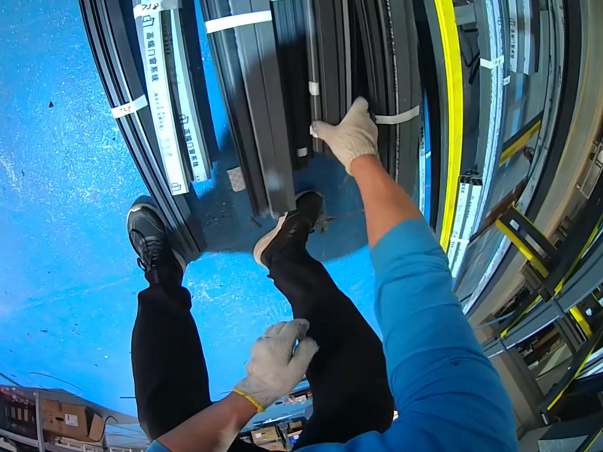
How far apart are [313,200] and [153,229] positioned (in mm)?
387

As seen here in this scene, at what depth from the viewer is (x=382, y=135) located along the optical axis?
0.520 meters

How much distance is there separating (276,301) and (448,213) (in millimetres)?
671

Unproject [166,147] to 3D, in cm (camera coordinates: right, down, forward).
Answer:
(-22.2, -12.9, 38.5)

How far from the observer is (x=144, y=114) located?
1.182 ft

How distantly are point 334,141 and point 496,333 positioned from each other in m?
0.874

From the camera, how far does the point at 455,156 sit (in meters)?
0.552

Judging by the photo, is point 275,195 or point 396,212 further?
point 275,195

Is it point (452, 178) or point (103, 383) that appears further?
point (103, 383)

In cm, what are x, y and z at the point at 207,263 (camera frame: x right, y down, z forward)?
(-26.0, 10.6, 70.5)

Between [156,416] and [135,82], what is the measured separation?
0.536 meters

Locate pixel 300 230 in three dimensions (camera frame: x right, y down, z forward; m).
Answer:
(-0.003, 0.010, 0.656)

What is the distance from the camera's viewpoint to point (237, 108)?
1.389 ft

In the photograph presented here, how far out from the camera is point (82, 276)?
55.4 cm

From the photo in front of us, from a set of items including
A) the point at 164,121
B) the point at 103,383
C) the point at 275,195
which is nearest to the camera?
the point at 164,121

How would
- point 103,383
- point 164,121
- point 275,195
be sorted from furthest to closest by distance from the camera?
point 103,383, point 275,195, point 164,121

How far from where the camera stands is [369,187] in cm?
39.1

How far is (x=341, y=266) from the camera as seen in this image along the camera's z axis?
101.9 cm

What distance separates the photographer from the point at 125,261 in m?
0.585

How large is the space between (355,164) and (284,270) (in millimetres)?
283

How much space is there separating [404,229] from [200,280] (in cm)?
62.4

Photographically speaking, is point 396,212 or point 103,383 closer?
point 396,212

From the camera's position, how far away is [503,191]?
1128mm
